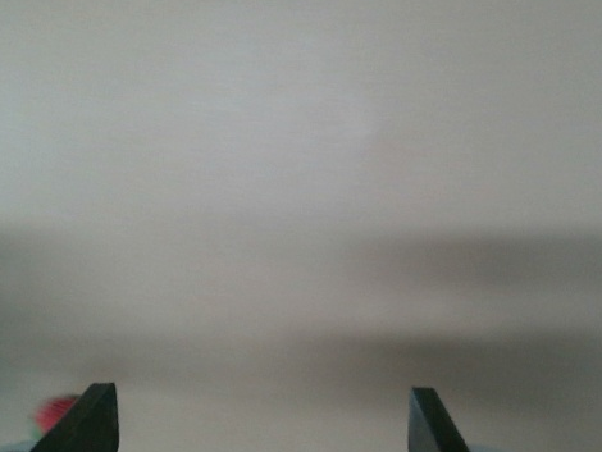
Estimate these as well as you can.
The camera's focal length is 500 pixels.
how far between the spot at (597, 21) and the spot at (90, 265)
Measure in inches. approx 13.4 in
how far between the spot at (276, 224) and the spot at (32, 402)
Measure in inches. approx 9.0 in
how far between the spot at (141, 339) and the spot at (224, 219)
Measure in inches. approx 4.1 in
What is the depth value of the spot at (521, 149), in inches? I'd estimate 10.8 in.
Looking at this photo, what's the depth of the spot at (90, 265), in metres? Depth: 0.338 m.
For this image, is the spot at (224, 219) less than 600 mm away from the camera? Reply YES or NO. YES
